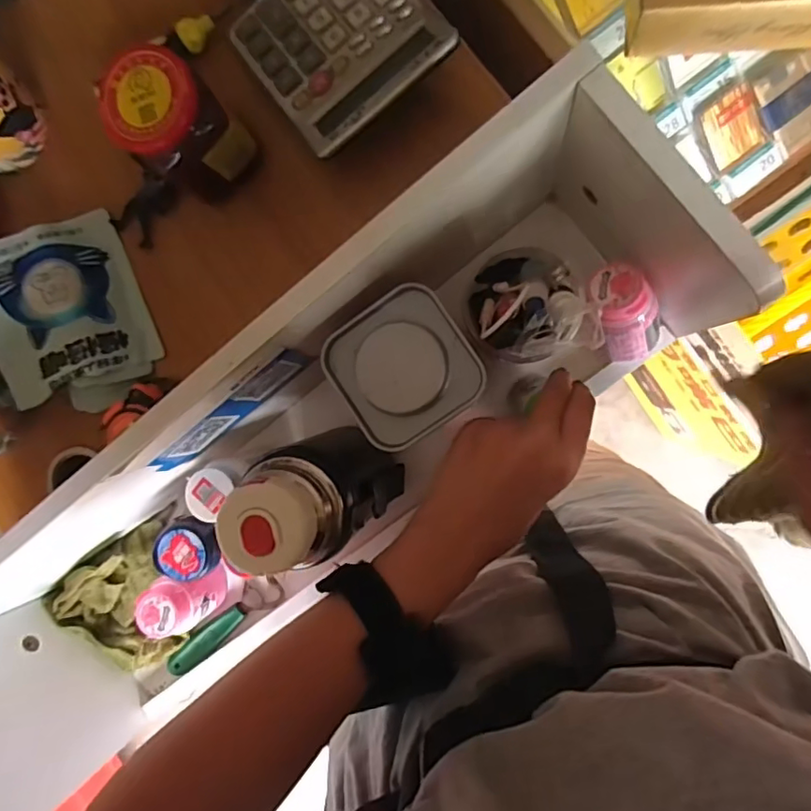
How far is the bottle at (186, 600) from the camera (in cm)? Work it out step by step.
Opposite edges: (133, 614), (227, 594)
Physical size parallel to the image plane: about 8.2 cm
Apparent size = sqrt((227 - 133)^2 + (614 - 594)^2) = 96 px
Focal length: about 560 px
Depth = focal length * physical size / apparent size = 560 * 8.2 / 96 = 47.8 cm
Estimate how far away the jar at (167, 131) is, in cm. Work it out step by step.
Opposite edges: (109, 66), (241, 178)
Physical size parallel to the image plane: about 12.7 cm
Apparent size = sqrt((241 - 109)^2 + (178 - 66)^2) = 173 px
Depth = focal length * physical size / apparent size = 560 * 12.7 / 173 = 41.1 cm
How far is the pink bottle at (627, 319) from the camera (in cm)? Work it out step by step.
Opposite edges: (608, 265), (641, 360)
Physical size parallel to the image plane: about 7.3 cm
Apparent size = sqrt((641 - 608)^2 + (360 - 265)^2) = 101 px
Depth = focal length * physical size / apparent size = 560 * 7.3 / 101 = 40.5 cm
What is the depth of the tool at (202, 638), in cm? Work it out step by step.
Opposite edges: (168, 672), (244, 611)
Physical size parallel to the image plane: about 8.8 cm
Apparent size = sqrt((244 - 168)^2 + (672 - 611)^2) = 97 px
Depth = focal length * physical size / apparent size = 560 * 8.8 / 97 = 50.8 cm
